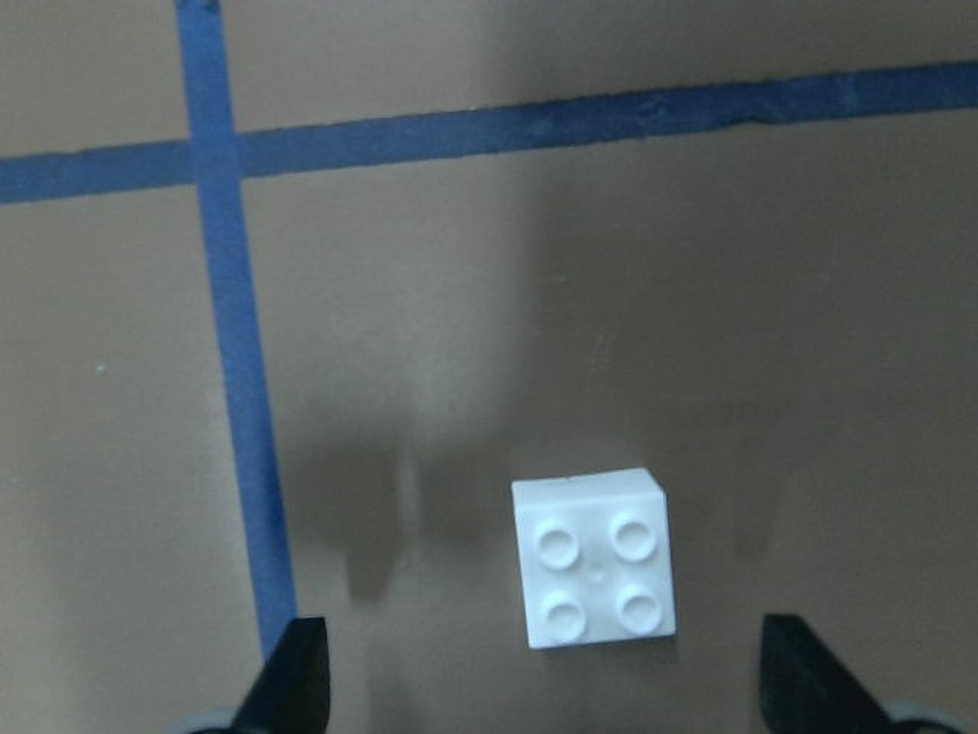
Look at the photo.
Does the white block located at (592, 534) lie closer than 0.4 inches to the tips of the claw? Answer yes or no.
No
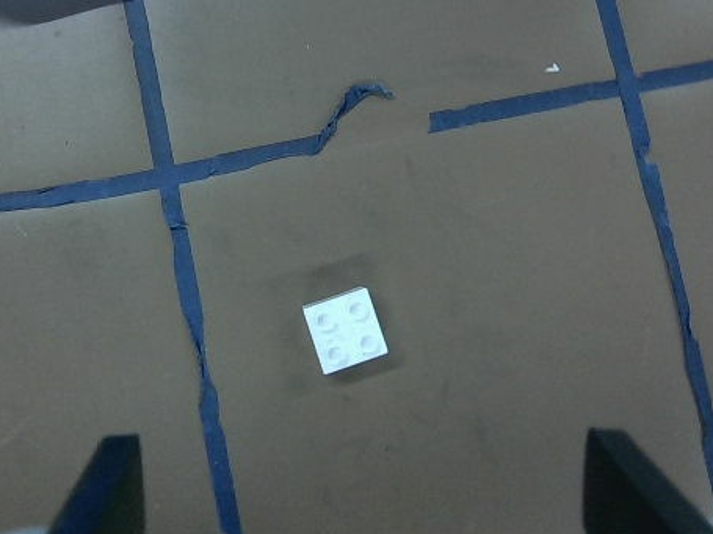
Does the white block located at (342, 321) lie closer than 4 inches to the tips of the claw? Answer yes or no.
No
